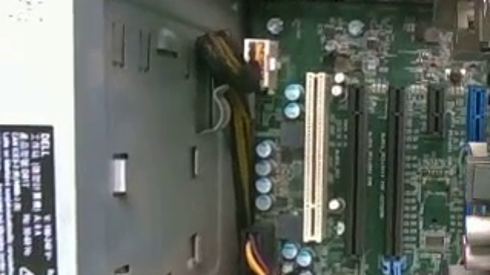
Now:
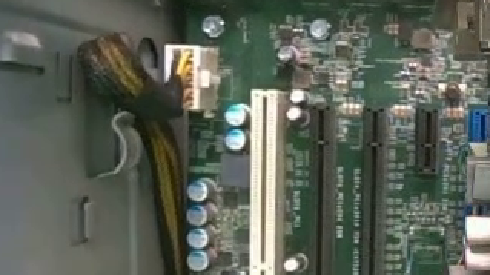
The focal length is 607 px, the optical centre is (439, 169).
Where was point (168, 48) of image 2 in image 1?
[246, 41]
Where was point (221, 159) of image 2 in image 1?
[281, 125]
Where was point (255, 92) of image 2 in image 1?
[309, 75]
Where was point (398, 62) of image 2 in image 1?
[414, 52]
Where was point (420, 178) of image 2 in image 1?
[430, 140]
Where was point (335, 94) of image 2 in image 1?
[367, 77]
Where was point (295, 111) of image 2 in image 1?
[338, 89]
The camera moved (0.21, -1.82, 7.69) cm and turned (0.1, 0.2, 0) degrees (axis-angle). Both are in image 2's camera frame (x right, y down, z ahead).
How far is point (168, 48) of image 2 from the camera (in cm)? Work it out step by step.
Same point in image 1: (246, 41)
Lens distortion: small
Corrected for the turn = (246, 41) rotated by (-0.1, -0.2, 0) degrees = (244, 42)
Shift in x = 244 - 168 = 76 px
Pixels from centre = 244 - 439 = -195 px
Depth = (focal length · move right - pixels from centre · move ahead) / shift = (607 · 0.21 - (-195) · 7.69) / 76 = (127.47 - (-1499.55)) / 76 = 1627.02 / 76 = 21.4 cm
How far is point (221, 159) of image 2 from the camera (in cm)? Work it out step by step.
Same point in image 1: (281, 125)
Lens distortion: small
Corrected for the turn = (281, 125) rotated by (-0.1, -0.2, 0) degrees = (279, 126)
Shift in x = 279 - 221 = 58 px
Pixels from centre = 279 - 439 = -160 px
Depth = (focal length · move right - pixels from centre · move ahead) / shift = (607 · 0.21 - (-160) · 7.69) / 58 = (127.47 - (-1230.4)) / 58 = 1357.87 / 58 = 23.4 cm
